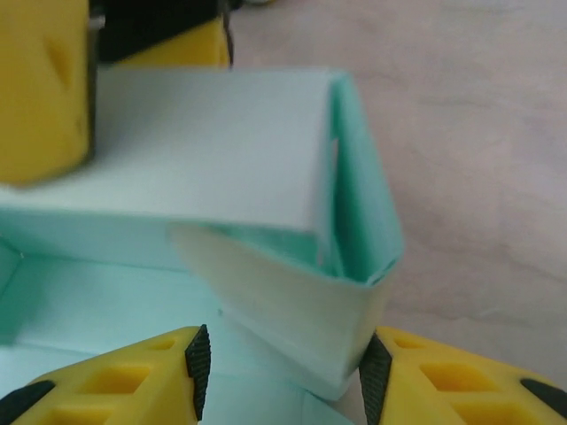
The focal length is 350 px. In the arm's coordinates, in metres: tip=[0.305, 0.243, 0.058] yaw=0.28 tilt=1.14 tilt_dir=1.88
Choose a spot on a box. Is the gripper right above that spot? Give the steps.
Box: pixel (211, 157)
Where the gripper would land: (285, 344)
Offset right in the image ≈ -0.008 m
Offset up in the image ≈ 0.011 m
Image right, in the arm's axes = (cos(yaw), sin(yaw)) = (cos(0.28), sin(0.28)) = (0.961, 0.276)
Image up, in the arm's axes = (-sin(yaw), cos(yaw)) = (-0.276, 0.961)
Move = offset right × image right + offset up × image up = -0.008 × (0.961, 0.276) + 0.011 × (-0.276, 0.961) = (-0.011, 0.008) m
Goal = tip + move = (0.305, 0.243) + (-0.011, 0.008) = (0.294, 0.251) m
Length of the move = √((-0.011)² + 0.008²) = 0.014 m
Lined up (within 0.02 m)? 0.014 < 0.02, so yes
